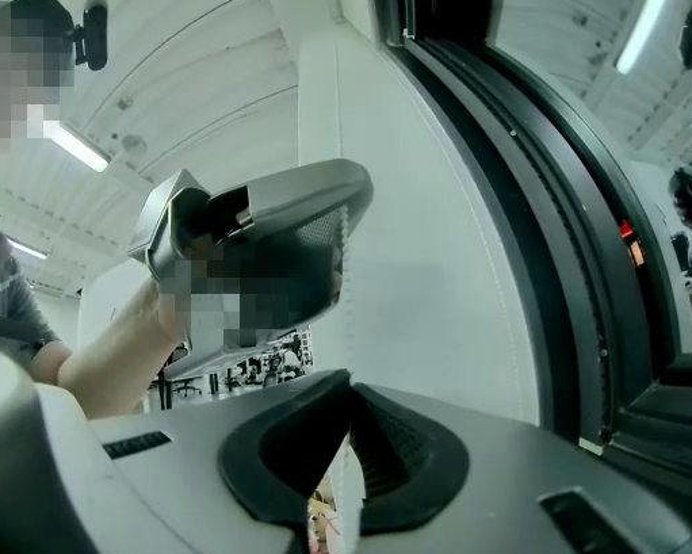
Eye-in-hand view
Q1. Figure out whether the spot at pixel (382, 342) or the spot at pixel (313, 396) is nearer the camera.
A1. The spot at pixel (313, 396)

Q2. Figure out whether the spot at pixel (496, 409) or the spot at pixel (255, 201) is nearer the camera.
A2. The spot at pixel (255, 201)

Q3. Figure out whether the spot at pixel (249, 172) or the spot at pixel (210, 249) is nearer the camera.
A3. The spot at pixel (210, 249)

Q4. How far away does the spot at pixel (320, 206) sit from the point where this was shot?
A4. Around 11.9 centimeters

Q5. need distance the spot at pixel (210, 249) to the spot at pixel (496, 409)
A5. Around 28.6 centimeters

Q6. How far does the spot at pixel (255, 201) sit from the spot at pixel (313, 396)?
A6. Around 10.5 centimeters

